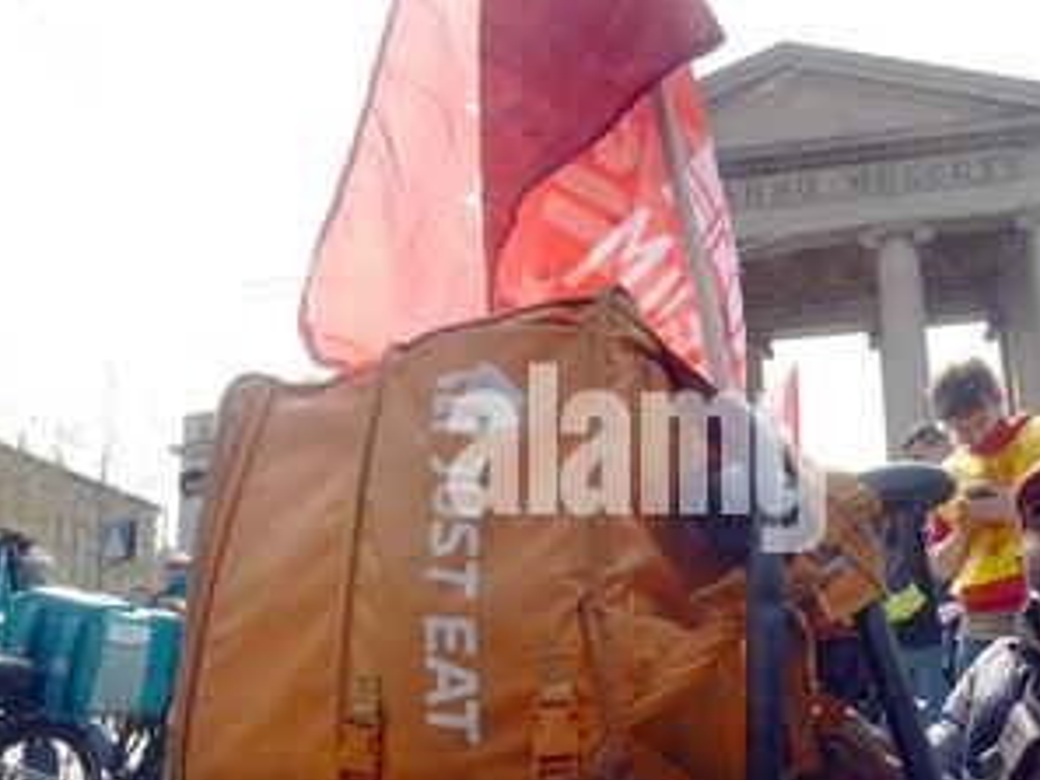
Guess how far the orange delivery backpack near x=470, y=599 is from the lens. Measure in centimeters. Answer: The orange delivery backpack near x=470, y=599 sits about 122.8cm away.
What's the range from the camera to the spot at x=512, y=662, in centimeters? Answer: It's roughly 121.4cm from the lens.
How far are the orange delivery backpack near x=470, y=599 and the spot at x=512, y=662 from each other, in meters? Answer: 0.067m or so.
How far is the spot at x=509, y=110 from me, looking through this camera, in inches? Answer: 78.5in, roughly.
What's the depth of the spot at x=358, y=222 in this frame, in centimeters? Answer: Depth: 212.9cm.
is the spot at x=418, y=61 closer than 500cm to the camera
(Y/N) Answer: Y
